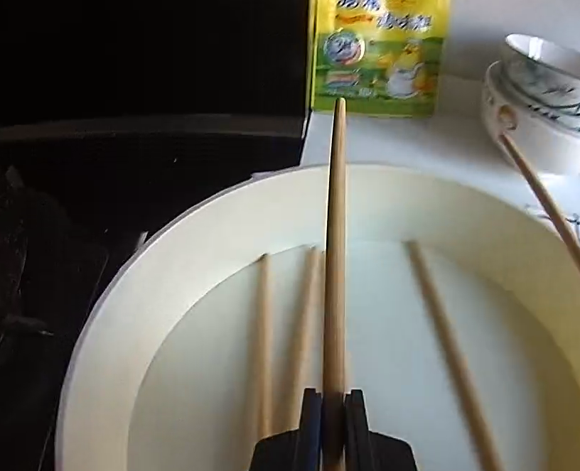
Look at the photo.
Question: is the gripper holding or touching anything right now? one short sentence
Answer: The gripper is holding a thin wooden stick that looks like a chopstick.

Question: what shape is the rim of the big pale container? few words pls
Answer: Round, curved rim

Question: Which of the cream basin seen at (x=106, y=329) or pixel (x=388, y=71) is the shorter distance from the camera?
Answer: The cream basin seen at (x=106, y=329)

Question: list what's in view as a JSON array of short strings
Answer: ["black gripper jaws", "wooden chopsticks", "cream basin", "yellow and green packet", "stacked patterned bowls", "white surface", "black surface"]

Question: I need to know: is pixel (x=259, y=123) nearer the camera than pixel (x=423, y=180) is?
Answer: No

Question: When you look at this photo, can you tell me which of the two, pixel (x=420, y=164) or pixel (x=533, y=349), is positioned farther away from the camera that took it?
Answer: Pixel (x=420, y=164)

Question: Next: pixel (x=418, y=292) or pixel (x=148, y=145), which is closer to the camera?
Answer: Pixel (x=418, y=292)

